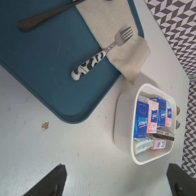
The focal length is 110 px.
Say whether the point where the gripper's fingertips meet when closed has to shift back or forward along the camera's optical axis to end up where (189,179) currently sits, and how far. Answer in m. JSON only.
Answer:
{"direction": "back", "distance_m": 0.033}

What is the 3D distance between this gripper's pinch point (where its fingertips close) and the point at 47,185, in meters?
0.047

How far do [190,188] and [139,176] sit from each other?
1.129ft

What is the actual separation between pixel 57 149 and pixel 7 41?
0.505 feet

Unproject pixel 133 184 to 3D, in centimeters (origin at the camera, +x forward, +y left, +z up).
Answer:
(31.2, -10.8, -24.4)

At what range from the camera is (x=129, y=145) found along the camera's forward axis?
0.207m

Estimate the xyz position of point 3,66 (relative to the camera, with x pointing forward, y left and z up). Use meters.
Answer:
(0.142, 0.109, 0.034)

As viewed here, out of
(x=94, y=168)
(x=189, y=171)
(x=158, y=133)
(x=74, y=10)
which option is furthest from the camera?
(x=189, y=171)

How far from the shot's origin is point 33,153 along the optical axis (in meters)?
0.166

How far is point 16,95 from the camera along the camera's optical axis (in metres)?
0.157

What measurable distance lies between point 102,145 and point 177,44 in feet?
1.850

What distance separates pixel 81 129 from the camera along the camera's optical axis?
0.213m

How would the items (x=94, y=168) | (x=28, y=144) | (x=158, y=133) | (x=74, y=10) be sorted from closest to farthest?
(x=28, y=144)
(x=74, y=10)
(x=94, y=168)
(x=158, y=133)

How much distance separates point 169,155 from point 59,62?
24.13 inches

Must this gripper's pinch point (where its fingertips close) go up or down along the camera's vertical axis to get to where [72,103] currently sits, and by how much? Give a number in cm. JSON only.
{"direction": "up", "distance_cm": 4.5}

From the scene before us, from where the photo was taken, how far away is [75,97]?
201mm

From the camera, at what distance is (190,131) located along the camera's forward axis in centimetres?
67.2

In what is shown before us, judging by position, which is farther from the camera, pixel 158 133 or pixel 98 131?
pixel 158 133

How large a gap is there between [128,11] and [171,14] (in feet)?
0.826

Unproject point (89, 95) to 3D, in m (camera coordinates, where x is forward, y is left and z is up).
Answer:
(0.217, 0.016, 0.003)

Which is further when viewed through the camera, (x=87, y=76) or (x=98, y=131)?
(x=98, y=131)

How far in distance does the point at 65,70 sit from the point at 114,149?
0.668 feet

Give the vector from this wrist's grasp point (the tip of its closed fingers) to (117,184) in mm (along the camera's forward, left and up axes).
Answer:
(180, -41, -155)

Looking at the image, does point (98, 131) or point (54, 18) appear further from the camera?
point (98, 131)

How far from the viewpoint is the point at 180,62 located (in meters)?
0.608

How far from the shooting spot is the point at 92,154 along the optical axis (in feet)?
0.749

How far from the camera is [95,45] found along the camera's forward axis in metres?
0.227
